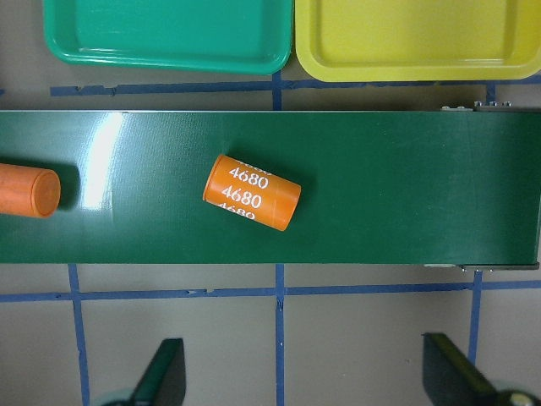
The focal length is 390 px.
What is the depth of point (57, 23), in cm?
40.0
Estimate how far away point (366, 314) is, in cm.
47.6
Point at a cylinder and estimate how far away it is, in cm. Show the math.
Location: (239, 188)
Edges: (210, 175), (294, 210)
Apparent span = sqrt((294 - 210)^2 + (210 - 175)^2) = 91 px
Physical span: about 8.1 cm
Depth = focal length * physical span / apparent span = 390 * 8.1 / 91 = 34.7 cm
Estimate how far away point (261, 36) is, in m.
0.418
